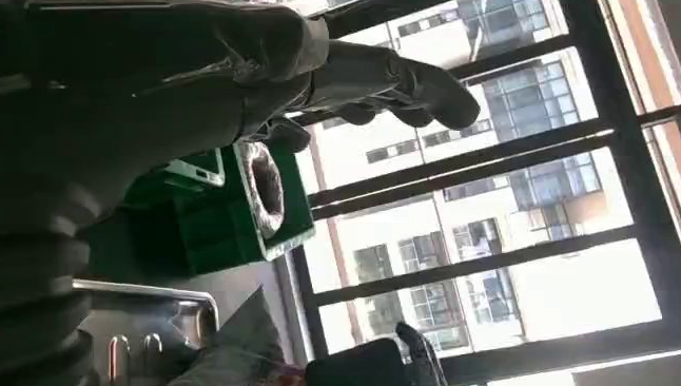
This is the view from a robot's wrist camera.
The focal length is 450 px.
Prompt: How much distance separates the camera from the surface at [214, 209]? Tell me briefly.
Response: About 0.57 metres from the camera.

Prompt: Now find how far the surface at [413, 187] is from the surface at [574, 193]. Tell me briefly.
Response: 0.81 metres or so.

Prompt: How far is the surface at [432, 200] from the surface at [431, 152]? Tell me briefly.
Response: approx 0.27 metres

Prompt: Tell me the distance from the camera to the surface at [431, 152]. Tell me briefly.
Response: Depth: 2.49 metres.

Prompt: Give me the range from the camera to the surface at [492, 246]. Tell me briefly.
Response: It's roughly 2.38 metres from the lens.

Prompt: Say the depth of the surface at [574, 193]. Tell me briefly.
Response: Looks like 2.28 metres.

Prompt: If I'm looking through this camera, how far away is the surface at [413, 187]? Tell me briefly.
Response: Roughly 2.49 metres.

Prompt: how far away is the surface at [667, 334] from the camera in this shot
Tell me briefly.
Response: About 2.07 metres from the camera.

